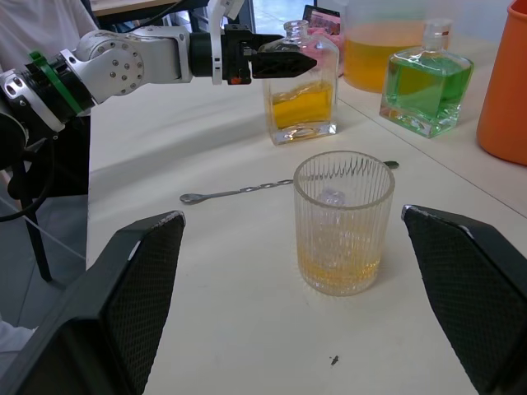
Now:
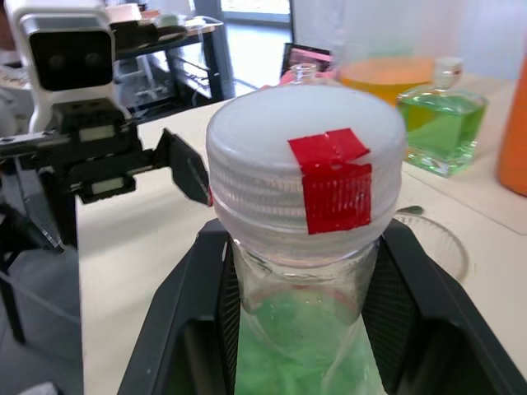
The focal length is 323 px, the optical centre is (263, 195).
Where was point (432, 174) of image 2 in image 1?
[417, 135]
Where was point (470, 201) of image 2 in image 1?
[445, 159]
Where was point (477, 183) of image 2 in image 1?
[457, 144]
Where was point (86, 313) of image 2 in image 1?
[93, 230]
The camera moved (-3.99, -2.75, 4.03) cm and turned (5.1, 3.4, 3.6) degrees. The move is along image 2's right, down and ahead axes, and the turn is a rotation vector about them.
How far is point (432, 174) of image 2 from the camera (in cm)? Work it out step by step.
Same point in image 1: (417, 135)
Lens distortion: small
With the camera's turn undone = (417, 135) rotated by (-5.1, -3.4, -3.6) degrees = (389, 157)
Shift in x = 389 - 432 = -43 px
Pixels from centre = 389 - 263 = 126 px
Depth = (focal length · move right - pixels from centre · move ahead) / shift = (323 · (-3.99) - 126 · 4.03) / (-43) = (-1288.77 - 507.78) / (-43) = -1796.55 / (-43) = 41.8 cm
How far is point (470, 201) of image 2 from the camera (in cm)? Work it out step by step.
Same point in image 1: (445, 159)
Lens distortion: small
With the camera's turn undone = (445, 159) rotated by (-5.1, -3.4, -3.6) degrees = (418, 178)
Shift in x = 418 - 470 = -52 px
Pixels from centre = 418 - 263 = 155 px
Depth = (focal length · move right - pixels from centre · move ahead) / shift = (323 · (-3.99) - 155 · 4.03) / (-52) = (-1288.77 - 624.65) / (-52) = -1913.42 / (-52) = 36.8 cm
